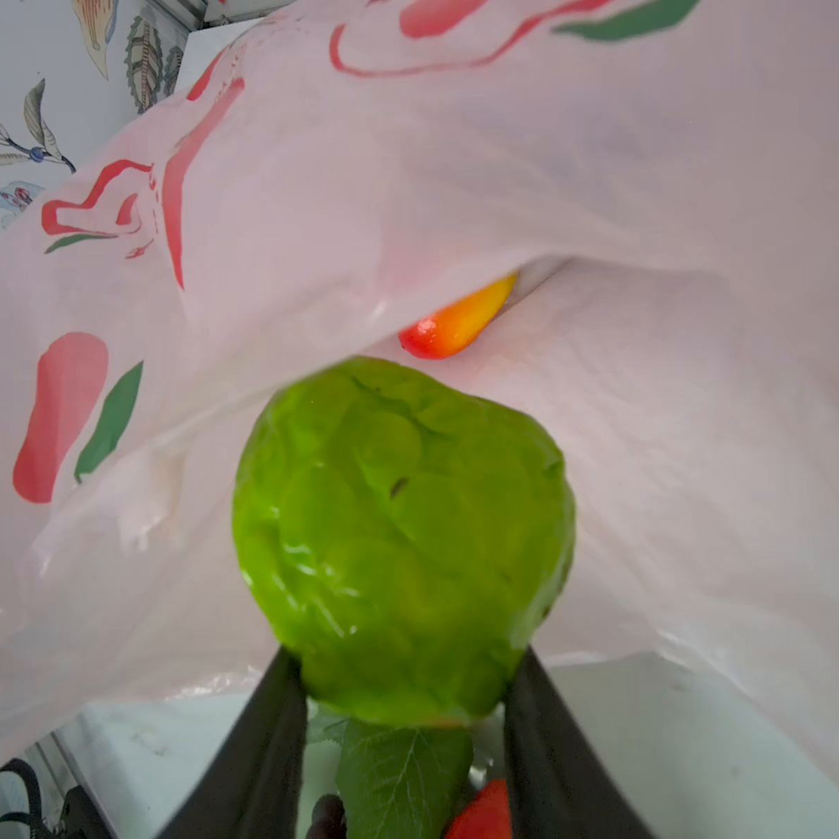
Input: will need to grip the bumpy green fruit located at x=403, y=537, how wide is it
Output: 0.057 metres
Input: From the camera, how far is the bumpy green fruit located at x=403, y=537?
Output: 0.072 metres
